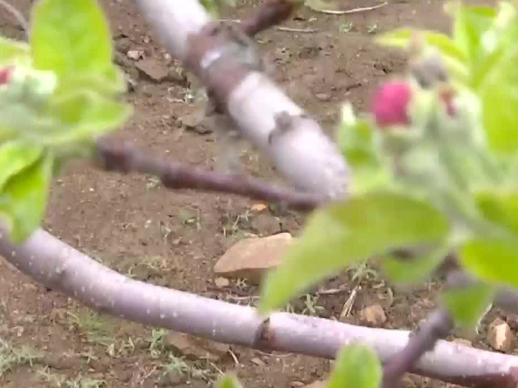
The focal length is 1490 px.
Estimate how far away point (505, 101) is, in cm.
33.0
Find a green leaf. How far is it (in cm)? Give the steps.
Pixel: (350, 240)
Endpoints: (263, 282), (430, 205)
Apparent span = √((430 - 263)² + (282 - 205)²) = 184 px
Actual span ≈ 3.8 cm
Distance from the camera = focal length · actual span / apparent span = 1490 · 3.8 / 184 = 30.8 cm
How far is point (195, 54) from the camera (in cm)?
46.6
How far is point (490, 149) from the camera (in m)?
0.328
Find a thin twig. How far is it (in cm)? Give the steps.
Pixel: (195, 176)
Endpoints: (96, 153), (323, 201)
Apparent span = √((323 - 96)² + (201 - 153)²) = 232 px
Actual span ≈ 6.6 cm
Distance from the camera = focal length · actual span / apparent span = 1490 · 6.6 / 232 = 42.4 cm
